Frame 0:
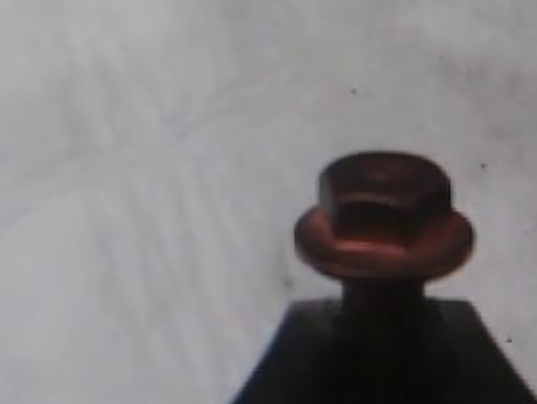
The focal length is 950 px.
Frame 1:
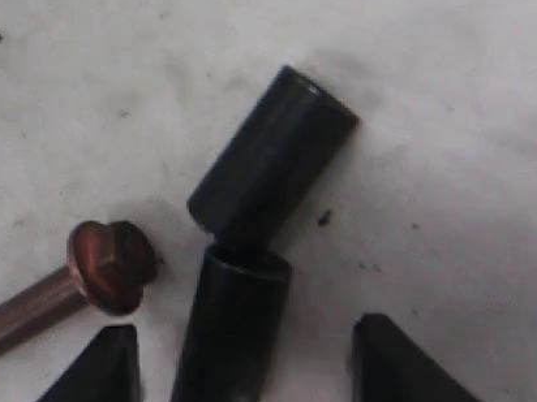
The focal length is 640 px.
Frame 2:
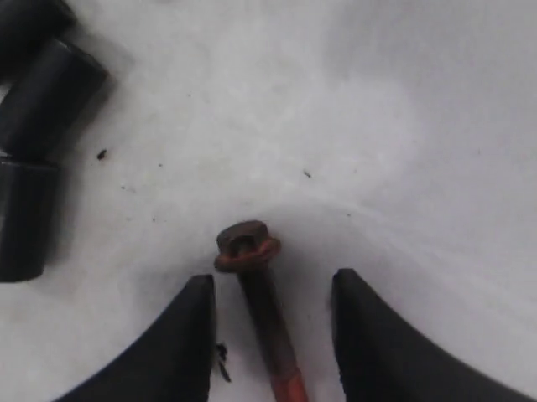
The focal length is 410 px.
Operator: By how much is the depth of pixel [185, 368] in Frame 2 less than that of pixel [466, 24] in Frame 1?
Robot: 1.2in
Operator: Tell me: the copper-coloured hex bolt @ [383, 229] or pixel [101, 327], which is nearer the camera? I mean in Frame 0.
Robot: the copper-coloured hex bolt @ [383, 229]
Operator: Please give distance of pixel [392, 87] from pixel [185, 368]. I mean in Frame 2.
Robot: ~3.8in
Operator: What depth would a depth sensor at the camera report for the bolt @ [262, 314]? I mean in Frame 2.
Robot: ~5.1in
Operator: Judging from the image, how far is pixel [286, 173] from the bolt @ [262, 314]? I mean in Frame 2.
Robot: ~1.8in
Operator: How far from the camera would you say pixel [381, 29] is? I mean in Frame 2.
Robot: ~4.9in
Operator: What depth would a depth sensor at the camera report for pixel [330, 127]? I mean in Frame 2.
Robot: ~5.0in
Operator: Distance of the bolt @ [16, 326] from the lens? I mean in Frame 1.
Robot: ~5.2in
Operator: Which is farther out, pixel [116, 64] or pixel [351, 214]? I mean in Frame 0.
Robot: pixel [116, 64]
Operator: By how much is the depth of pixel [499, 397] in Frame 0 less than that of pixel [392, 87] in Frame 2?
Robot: 1.4in
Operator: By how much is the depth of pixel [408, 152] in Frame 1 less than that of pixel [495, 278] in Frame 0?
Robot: 6.4in
